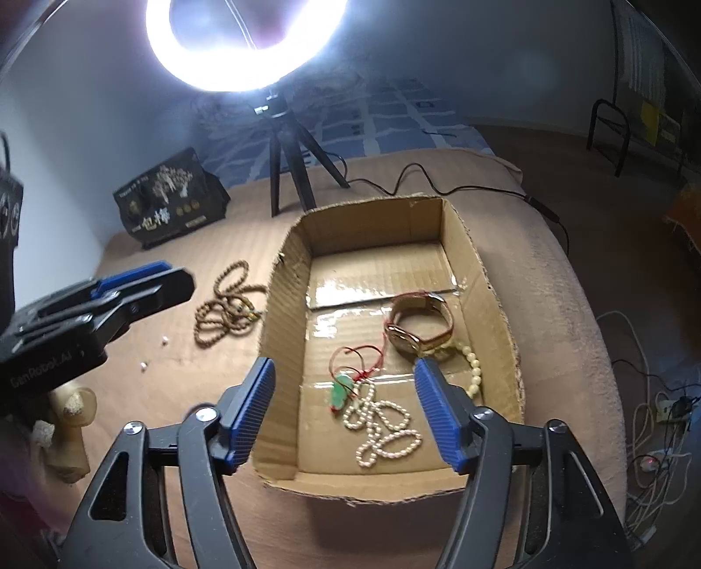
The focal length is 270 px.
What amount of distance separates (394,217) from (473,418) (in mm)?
244

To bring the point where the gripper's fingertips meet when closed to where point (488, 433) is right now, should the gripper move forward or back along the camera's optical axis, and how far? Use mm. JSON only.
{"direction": "back", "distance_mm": 66}

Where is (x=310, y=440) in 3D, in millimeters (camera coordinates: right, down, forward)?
(-29, 123, 195)

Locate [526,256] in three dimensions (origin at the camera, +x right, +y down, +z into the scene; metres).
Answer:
(0.214, -0.041, 0.266)

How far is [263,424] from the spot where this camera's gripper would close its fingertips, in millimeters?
89

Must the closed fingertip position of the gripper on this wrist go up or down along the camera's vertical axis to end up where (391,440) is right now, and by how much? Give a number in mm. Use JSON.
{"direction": "down", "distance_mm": 79}

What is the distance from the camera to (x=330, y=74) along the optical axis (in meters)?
0.76

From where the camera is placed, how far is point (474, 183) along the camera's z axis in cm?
36.5

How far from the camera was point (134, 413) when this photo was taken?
9.50 inches

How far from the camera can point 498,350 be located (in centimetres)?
16.9

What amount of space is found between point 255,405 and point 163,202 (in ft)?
1.63

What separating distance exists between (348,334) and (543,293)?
0.21 meters

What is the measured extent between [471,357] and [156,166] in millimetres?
549

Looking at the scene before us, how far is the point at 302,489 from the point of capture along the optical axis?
12.8 centimetres

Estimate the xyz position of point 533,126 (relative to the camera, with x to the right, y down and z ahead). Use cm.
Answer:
(120.3, -105.5, 116.7)

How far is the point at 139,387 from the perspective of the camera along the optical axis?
0.869 feet

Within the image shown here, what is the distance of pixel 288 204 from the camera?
427 millimetres

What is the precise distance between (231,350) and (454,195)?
1.181 ft

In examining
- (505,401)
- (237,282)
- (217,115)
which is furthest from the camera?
(217,115)

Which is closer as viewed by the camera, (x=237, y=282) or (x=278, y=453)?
(x=278, y=453)

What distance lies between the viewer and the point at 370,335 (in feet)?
0.81

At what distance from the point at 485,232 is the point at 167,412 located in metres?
0.44

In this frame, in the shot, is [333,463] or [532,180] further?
[532,180]

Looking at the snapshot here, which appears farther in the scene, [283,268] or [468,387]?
[283,268]

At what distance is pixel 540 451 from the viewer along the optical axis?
57 millimetres

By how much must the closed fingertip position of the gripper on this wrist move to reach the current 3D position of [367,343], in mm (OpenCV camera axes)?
(19, 12, 112)

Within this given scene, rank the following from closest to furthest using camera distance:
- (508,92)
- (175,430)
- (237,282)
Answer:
(175,430), (237,282), (508,92)
